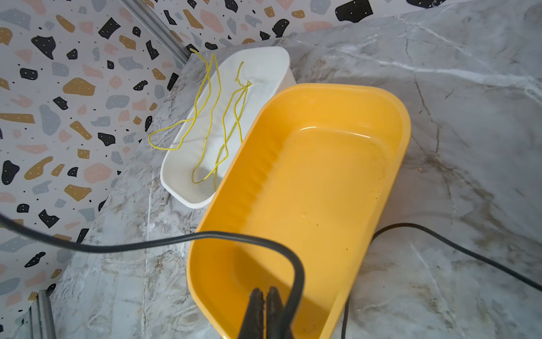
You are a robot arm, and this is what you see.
- the point at 136,64 depth estimate (cm): 61.3
- the point at 116,206 z distance from camera (cm): 51.5
- camera-to-point at 433,111 distance (cm): 23.5
- the point at 486,272–the point at 116,206 distance (cm): 63.7
- the point at 433,111 to the point at 342,36 straight line (cm): 19.3
- viewer distance to the point at 7,117 (cm): 45.9
- nearer to lens (the point at 382,328 / the point at 342,36): point at 382,328
- the point at 486,272 depth from viewpoint (cm): 16.8
